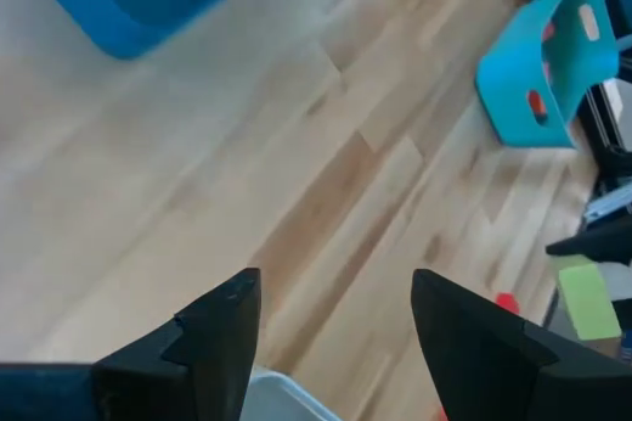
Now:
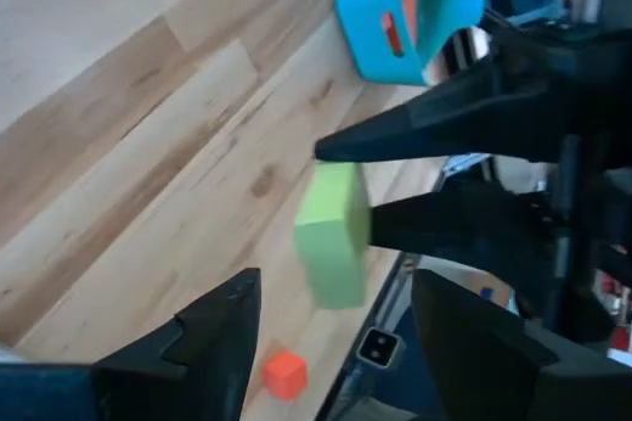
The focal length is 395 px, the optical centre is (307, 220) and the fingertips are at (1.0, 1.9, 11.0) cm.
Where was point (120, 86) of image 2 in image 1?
[334, 191]
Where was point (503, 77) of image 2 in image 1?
out of view
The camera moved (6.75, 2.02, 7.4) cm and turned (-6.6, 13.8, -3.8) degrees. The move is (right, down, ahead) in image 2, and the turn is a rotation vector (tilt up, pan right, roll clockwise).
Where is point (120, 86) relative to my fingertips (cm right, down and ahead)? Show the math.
Same point in image 1: (334, 191)
Lens distortion: small
With the camera's turn undone = (334, 191) rotated by (6.6, -13.8, 3.8) degrees = (241, 143)
Parallax in x = 241 − 120 = 121 px
Pixels from centre = 241 − 307 = -66 px
Depth = (focal length × move right − pixels from centre × move ahead) / parallax = (395 × 6.75 − (-66) × 7.4) / 121 = (2666.25 − (-488.4)) / 121 = 3154.65 / 121 = 26.1 cm
Right of the camera ≈ -12.5 cm
Down from the camera ≈ -8.9 cm
From the fingertips = (right, down, depth) − fingertips = (-12.5, -8.9, 26.1) − (1.0, 1.9, 11.0) = (-13.5, -10.8, 15.1) cm
If I closed now, would that point be between the fingertips? no
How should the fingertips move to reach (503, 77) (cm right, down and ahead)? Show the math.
Same point in image 1: out of view, so can't triangulate
Estimated depth ≈ 13.9 cm
Right of the camera = (x − centre x) × depth / focal length = (503 − 307) × 13.9 / 395 = 6.9 cm
Down from the camera = (y − centre y) × depth / focal length = (77 − 220) × 13.9 / 395 = -5.0 cm
From the fingertips = (right, down, depth) − fingertips = (6.9, -5.0, 13.9) − (1.0, 1.9, 11.0) = (5.9, -6.9, 2.9) cm
If I closed now, would that point be between the fingertips? no
